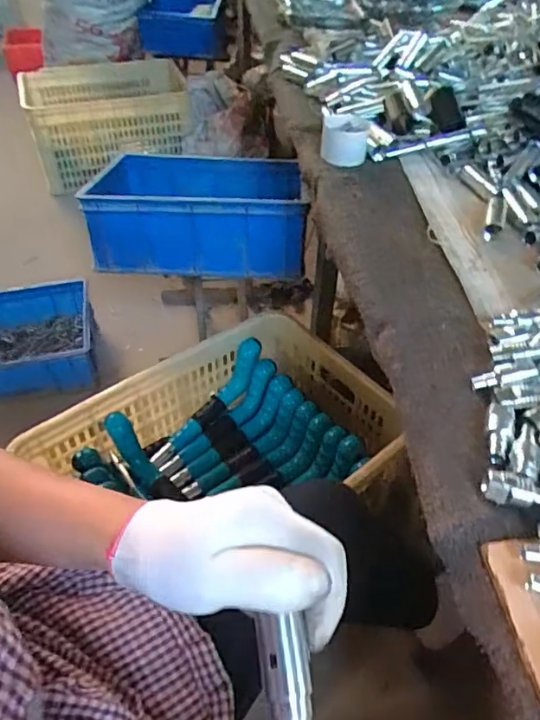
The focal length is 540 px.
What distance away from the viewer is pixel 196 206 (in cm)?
89.0

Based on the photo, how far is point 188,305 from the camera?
4.517 feet

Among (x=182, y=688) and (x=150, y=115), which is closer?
(x=182, y=688)

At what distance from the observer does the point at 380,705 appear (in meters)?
0.801

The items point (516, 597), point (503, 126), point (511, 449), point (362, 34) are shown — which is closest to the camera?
point (516, 597)

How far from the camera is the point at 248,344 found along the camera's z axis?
0.960 metres

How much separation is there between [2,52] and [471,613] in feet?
8.723

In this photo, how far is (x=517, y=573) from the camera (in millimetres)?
348

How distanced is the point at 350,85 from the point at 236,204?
266 mm

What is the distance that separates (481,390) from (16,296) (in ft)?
3.645

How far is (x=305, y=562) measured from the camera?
257mm

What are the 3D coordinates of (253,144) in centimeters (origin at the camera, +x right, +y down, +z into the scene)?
(-5.3, -68.0, 169.1)

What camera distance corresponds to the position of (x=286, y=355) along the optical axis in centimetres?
101.0

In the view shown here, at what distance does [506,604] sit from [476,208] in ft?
1.615

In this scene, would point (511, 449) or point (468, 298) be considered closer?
point (511, 449)

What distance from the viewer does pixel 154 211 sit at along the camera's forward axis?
0.907 meters

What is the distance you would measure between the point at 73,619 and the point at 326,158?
64.3 centimetres

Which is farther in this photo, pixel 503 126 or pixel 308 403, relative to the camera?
pixel 308 403

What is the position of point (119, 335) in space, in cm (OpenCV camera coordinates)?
(-40.5, -6.6, 144.6)

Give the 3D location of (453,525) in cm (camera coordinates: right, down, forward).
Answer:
(13.0, 11.8, 38.2)

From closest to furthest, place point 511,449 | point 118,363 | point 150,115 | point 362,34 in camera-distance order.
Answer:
point 511,449 < point 362,34 < point 118,363 < point 150,115

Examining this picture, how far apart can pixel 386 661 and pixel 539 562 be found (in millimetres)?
595

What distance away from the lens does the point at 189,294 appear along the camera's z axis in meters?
1.367
